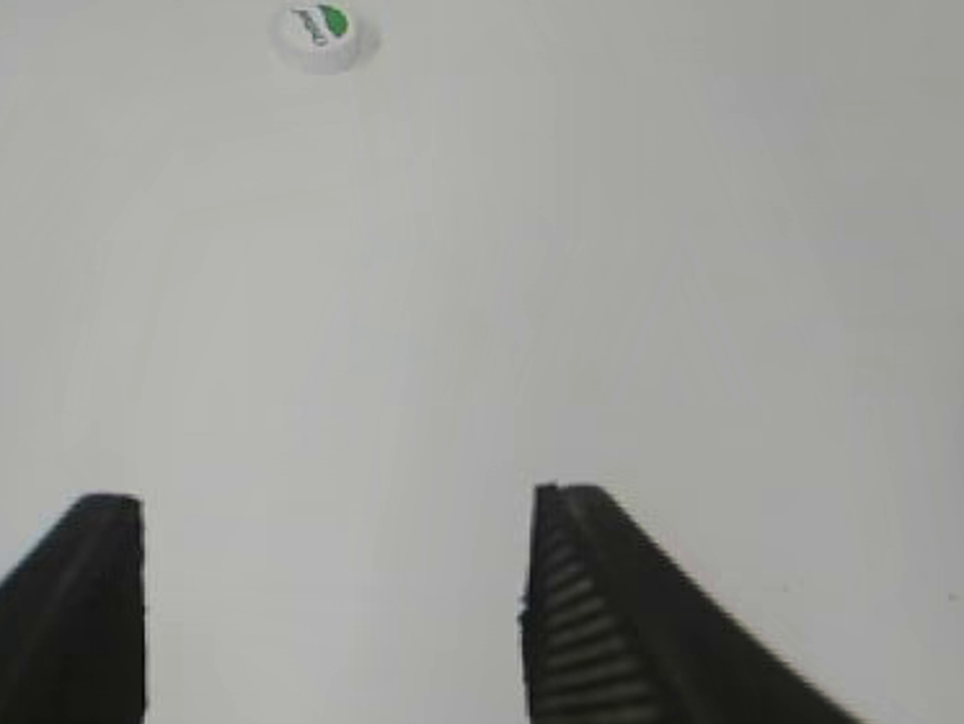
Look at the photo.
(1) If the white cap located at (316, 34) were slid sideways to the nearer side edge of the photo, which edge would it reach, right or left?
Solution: left
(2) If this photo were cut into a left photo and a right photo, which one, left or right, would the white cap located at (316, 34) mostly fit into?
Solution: left
